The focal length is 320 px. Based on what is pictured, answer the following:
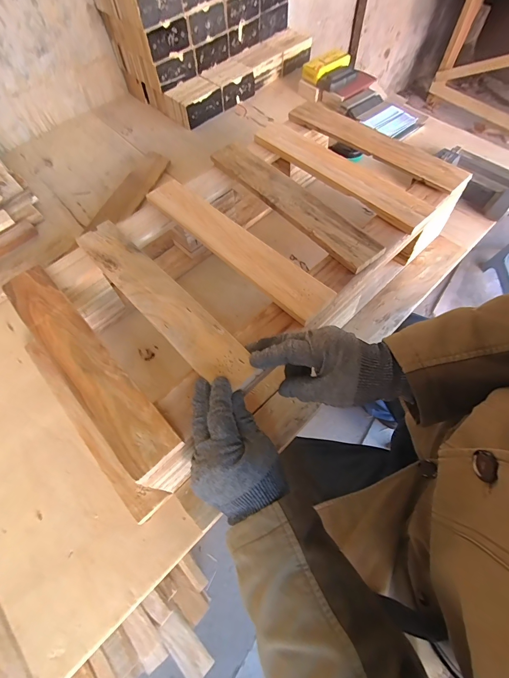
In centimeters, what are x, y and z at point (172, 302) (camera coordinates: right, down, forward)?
(-10.6, -4.7, 41.2)

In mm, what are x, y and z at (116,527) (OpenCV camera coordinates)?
(-176, 242, 408)

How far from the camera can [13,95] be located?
736 millimetres

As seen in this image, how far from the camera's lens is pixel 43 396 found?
499 millimetres

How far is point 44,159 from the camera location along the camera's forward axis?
777 mm

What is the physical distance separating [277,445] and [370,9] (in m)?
1.66

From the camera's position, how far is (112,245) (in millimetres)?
470

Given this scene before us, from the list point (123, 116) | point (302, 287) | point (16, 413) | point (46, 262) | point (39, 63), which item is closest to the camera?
point (302, 287)

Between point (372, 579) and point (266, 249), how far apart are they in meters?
0.45

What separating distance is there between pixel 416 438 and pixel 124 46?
1.04 m

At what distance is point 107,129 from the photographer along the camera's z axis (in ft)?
2.69

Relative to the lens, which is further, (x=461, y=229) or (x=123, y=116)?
(x=123, y=116)

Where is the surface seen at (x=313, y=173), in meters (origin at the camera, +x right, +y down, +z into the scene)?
(0.099, -0.282, 0.541)

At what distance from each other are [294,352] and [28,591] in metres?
0.43

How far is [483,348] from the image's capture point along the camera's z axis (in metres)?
0.31

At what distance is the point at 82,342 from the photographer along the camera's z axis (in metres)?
0.39

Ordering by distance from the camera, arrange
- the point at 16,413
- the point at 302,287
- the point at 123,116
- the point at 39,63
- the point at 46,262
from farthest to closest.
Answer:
1. the point at 123,116
2. the point at 39,63
3. the point at 46,262
4. the point at 16,413
5. the point at 302,287

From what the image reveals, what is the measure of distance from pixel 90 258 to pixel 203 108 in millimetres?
574

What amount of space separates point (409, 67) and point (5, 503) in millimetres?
2351

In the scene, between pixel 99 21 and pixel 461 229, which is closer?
pixel 461 229

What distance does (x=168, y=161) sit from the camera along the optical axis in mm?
746

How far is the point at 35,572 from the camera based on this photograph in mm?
390

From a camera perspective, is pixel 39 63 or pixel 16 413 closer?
pixel 16 413
